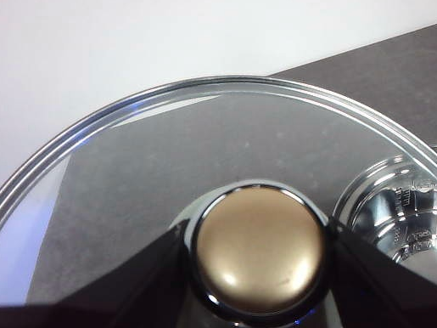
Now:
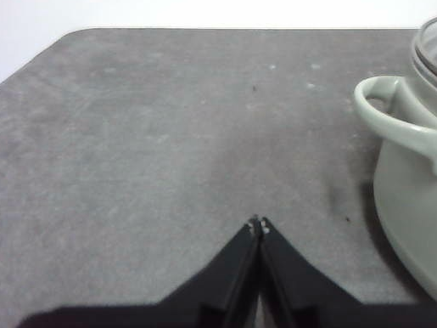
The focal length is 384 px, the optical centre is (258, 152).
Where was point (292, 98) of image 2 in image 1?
hidden
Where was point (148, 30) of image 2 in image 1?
[140, 126]
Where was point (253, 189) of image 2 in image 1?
hidden
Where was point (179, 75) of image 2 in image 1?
[181, 183]
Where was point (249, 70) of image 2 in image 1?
[234, 160]
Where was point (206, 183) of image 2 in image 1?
hidden
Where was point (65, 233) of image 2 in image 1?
out of view
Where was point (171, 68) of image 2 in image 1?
[173, 175]
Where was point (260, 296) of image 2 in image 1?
on the gripper
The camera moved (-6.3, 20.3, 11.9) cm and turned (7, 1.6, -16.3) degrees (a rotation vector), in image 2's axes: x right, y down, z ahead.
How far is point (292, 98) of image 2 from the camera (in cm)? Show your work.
Match in image 1: hidden, so can't triangulate
Estimated depth ~ 49.0 cm
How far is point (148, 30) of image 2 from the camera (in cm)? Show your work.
Match in image 1: (140, 126)
Lens distortion: small
With the camera's turn undone = (140, 126) rotated by (-7, -1.6, 16.3) degrees = (135, 139)
Disparity in y = 139 - 30 = 109 px
Pixels from centre = 139 - 152 = -13 px
Depth = (focal length * move down - pixels from centre * move ahead) / disparity = (384 * 20.3 - (-13) * 11.9) / 109 = (7795.2 - (-154.7)) / 109 = 7949.9 / 109 = 72.9 cm
